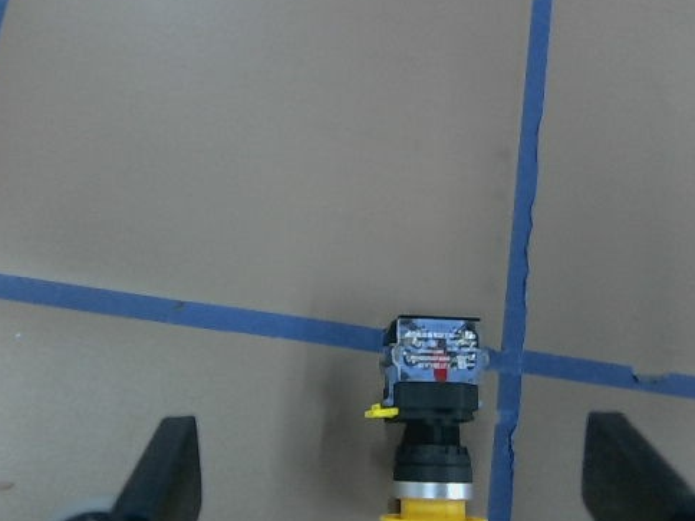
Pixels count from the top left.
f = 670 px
From where the picture was taken, the point at (527,205) is about 30.0 centimeters away.
From the viewpoint of this photo, the point at (270,409) is 26.4 centimeters away.
The distance from the camera to the point at (457,250) comes out to 29.0 centimeters.
The point at (457,233) has a depth from the camera of 29.2 centimeters.
